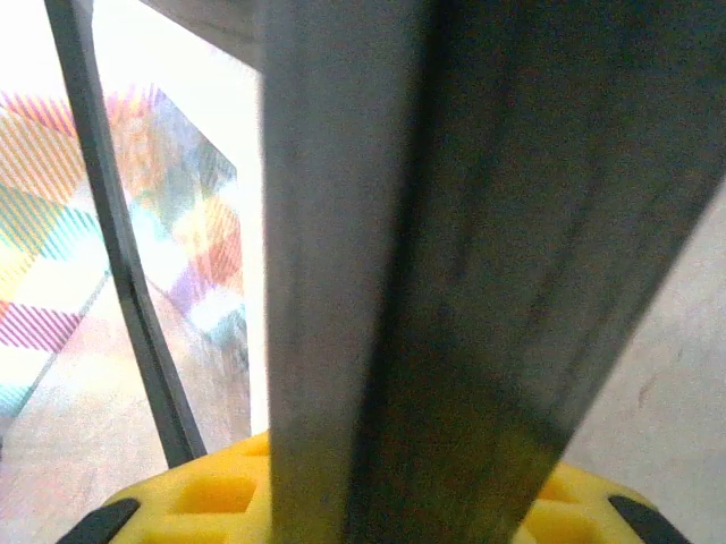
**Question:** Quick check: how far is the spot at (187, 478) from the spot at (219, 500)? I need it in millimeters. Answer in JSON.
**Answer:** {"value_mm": 6}

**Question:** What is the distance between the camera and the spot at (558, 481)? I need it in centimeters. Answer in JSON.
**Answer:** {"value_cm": 6.4}

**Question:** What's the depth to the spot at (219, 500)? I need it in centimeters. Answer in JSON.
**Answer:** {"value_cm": 6.6}

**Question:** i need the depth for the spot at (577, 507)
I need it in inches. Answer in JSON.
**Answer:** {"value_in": 2.3}

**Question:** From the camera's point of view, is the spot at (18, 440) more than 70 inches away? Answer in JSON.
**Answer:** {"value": false}

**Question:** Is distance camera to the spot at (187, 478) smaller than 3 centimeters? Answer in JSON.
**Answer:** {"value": false}

